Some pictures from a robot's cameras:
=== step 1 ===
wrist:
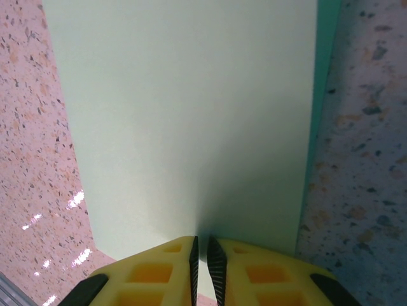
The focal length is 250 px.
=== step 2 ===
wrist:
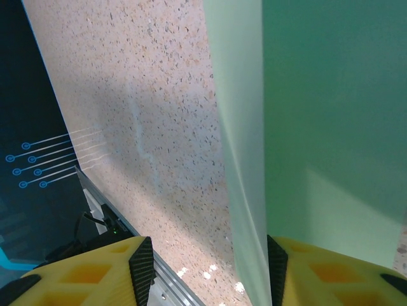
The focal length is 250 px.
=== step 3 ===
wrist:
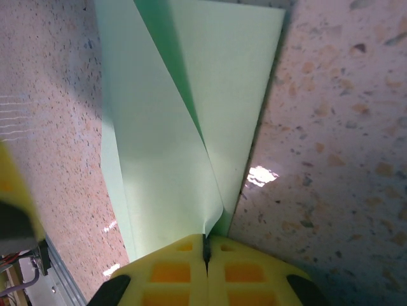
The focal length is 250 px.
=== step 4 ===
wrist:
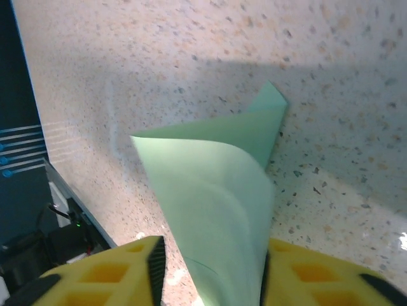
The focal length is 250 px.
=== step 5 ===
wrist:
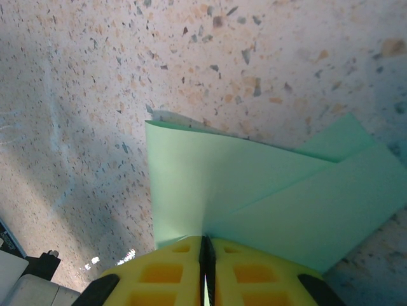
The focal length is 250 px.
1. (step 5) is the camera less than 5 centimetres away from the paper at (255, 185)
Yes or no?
No
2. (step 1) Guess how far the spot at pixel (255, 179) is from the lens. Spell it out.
Seven centimetres
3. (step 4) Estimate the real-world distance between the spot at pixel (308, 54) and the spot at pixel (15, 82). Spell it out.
Seventy centimetres
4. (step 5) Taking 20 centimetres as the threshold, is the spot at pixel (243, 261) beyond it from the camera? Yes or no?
No
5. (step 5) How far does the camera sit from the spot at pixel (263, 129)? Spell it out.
Seven centimetres
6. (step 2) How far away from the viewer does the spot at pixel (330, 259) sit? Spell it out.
Seven centimetres
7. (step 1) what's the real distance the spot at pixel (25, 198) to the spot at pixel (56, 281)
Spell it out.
Seven centimetres
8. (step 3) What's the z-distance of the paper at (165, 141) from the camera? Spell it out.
Nine centimetres
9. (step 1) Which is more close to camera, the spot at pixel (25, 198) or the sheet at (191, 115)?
The sheet at (191, 115)
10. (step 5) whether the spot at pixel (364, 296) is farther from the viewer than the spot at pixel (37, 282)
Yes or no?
No
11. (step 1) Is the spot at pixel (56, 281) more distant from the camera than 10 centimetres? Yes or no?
Yes
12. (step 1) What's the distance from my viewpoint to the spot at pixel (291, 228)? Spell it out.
Seven centimetres
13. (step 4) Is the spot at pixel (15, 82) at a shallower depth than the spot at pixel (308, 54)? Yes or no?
No
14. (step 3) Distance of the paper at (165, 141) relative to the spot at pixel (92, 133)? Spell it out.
Eight centimetres
